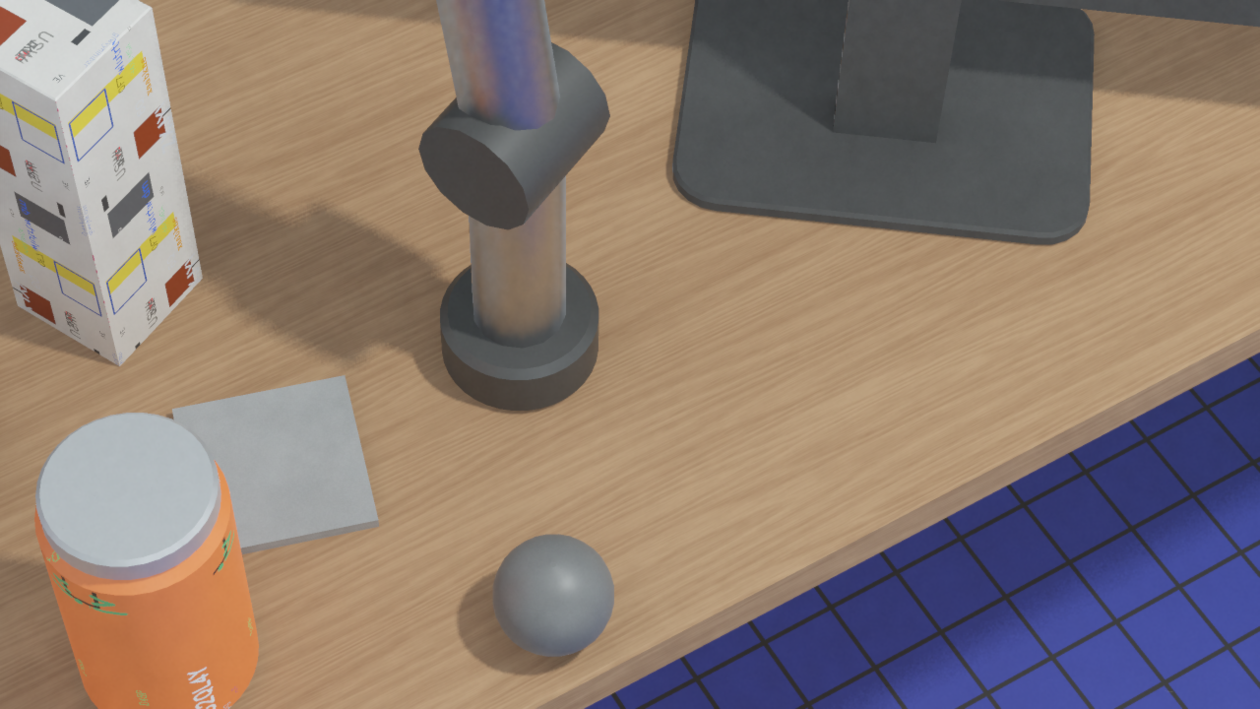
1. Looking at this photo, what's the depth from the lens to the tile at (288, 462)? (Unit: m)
Approximately 1.31 m.
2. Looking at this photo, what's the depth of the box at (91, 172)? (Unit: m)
Approximately 1.24 m.
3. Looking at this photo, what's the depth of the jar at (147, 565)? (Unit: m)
Approximately 1.12 m.
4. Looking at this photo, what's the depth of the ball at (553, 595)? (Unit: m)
Approximately 1.22 m.
